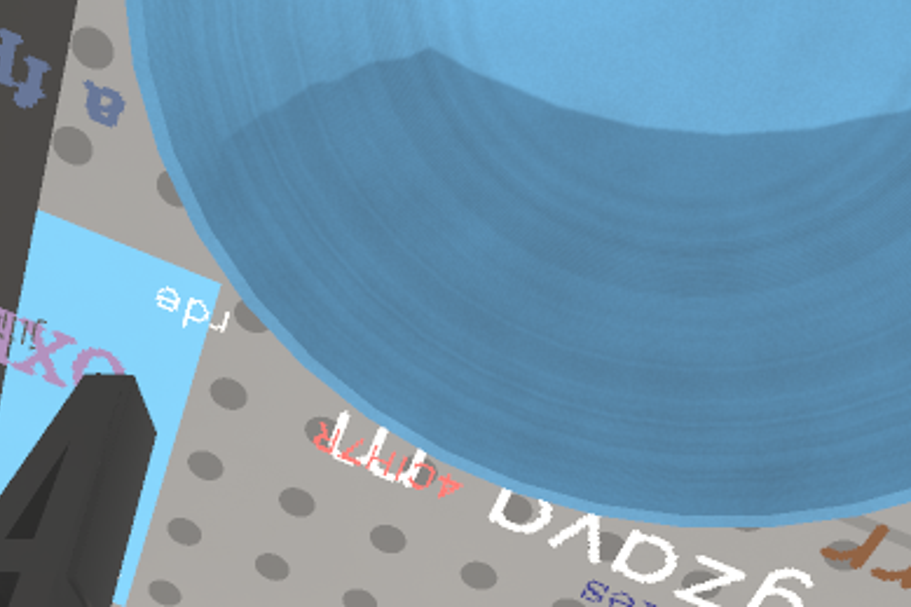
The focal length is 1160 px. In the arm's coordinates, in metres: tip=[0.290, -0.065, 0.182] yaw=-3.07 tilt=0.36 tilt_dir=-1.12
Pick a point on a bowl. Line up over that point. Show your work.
Bowl: pixel (703, 104)
Where the gripper would land: (663, 19)
Gap right in the picture ≈ 0.009 m
Gap up in the picture ≈ -0.017 m
Picture right, in the arm's axes = (cos(yaw), sin(yaw)) = (cos(-3.07), sin(-3.07)) = (-0.997, -0.072)
Picture up, in the arm's axes = (-sin(yaw), cos(yaw)) = (0.072, -0.997)
Move = gap right * picture right + gap up * picture up = 0.009 * (-0.997, -0.072) + (-0.017) * (0.072, -0.997) = (-0.010, 0.016) m
Target = tip + move = (0.290, -0.065) + (-0.010, 0.016) = (0.280, -0.049) m
Distance to move = sqrt((-0.010)^2 + 0.016^2) = 0.019 m
Lined up already (within 0.02 m)? 0.019 < 0.02, so yes
